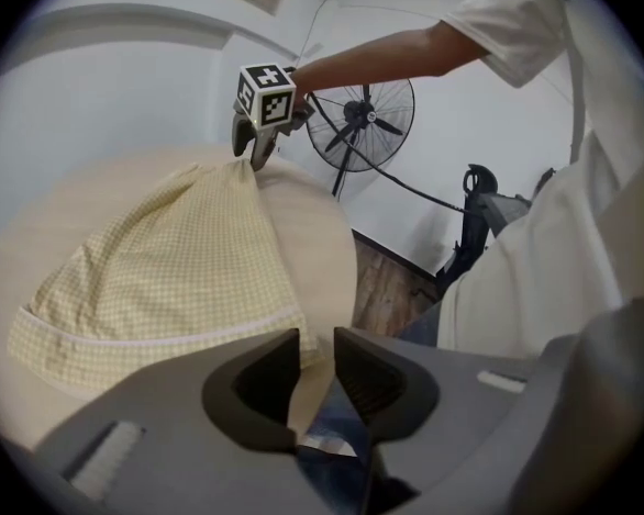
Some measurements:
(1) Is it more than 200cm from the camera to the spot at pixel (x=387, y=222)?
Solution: No.
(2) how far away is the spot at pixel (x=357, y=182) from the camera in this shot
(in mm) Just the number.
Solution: 1316
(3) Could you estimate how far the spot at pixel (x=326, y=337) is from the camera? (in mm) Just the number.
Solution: 144
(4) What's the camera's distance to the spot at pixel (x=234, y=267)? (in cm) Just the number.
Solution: 15.8
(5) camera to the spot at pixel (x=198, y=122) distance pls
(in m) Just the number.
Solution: 0.759
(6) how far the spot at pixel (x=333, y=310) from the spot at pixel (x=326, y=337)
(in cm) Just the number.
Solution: 3.0
